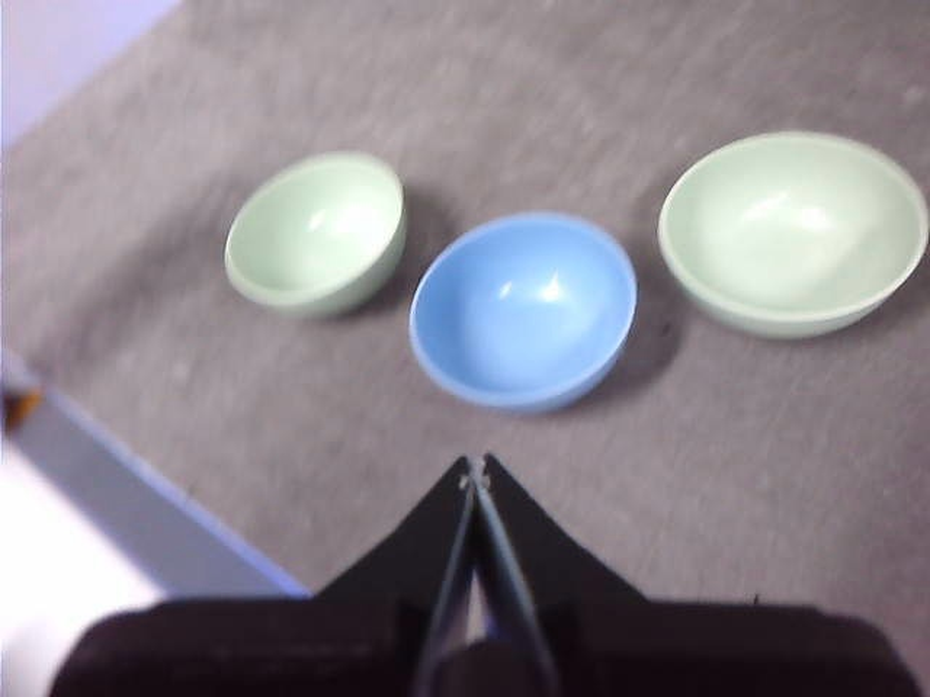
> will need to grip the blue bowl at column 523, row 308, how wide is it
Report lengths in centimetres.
13.5
